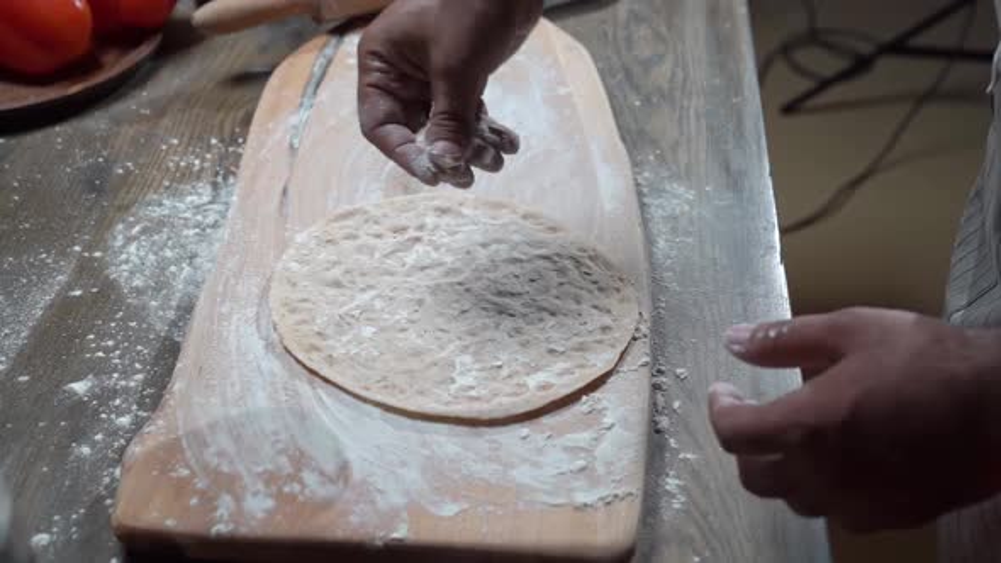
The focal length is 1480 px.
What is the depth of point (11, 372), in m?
1.040
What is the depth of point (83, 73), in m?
1.320
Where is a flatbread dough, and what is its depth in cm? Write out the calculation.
Pixel: (450, 306)
Opposite edges: (274, 289), (637, 319)
Size in pixels = √((637 − 274)² + (319 − 289)²) = 364 px
Actual size ≈ 25.5 cm
Distance from the camera = focal length × actual size ÷ size in pixels = 1480 × 25.5 ÷ 364 = 103.7 cm
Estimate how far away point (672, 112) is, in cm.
130.3
